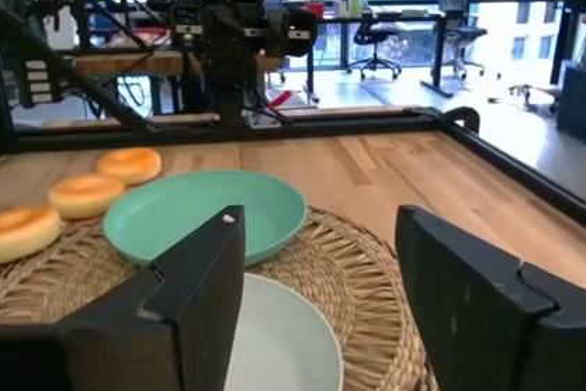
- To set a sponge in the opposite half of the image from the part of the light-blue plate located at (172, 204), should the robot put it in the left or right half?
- right
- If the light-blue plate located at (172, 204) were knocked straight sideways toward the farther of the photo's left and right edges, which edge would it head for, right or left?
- right
